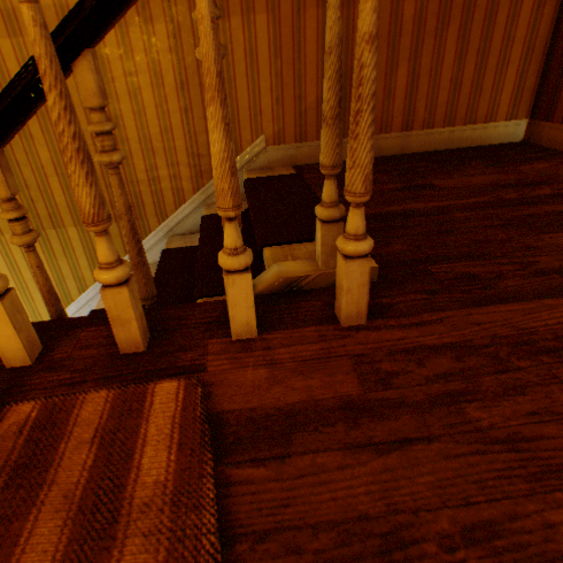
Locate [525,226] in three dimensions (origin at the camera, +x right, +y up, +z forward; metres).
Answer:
(1.06, 0.25, 1.71)

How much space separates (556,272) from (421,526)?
1098 millimetres

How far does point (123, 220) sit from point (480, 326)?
1143mm

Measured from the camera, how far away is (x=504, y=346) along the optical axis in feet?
3.52

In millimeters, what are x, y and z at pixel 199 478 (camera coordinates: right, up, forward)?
(-167, -393, 739)

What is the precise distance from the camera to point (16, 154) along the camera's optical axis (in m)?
2.43

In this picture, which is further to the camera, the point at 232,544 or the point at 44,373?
the point at 44,373

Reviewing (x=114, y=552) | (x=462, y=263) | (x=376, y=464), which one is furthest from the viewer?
(x=462, y=263)

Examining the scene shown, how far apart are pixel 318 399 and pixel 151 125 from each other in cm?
233

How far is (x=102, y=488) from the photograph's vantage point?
721 millimetres

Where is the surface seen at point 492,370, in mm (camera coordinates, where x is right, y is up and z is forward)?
(533, -225, 998)

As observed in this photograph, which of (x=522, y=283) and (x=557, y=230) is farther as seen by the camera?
(x=557, y=230)

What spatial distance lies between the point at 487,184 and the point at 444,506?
1.98 m

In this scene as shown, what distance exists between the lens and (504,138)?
2976 mm

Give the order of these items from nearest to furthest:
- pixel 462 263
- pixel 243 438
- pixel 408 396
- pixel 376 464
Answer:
pixel 376 464
pixel 243 438
pixel 408 396
pixel 462 263

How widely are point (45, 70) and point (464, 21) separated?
2801 mm

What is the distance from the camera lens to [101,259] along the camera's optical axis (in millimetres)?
937

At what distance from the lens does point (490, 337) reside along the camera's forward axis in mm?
1105

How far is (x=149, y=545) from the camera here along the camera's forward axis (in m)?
0.64

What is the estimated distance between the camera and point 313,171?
104 inches

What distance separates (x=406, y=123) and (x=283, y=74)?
1.00m

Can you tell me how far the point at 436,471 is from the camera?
2.54 ft

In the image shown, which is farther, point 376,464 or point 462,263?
point 462,263
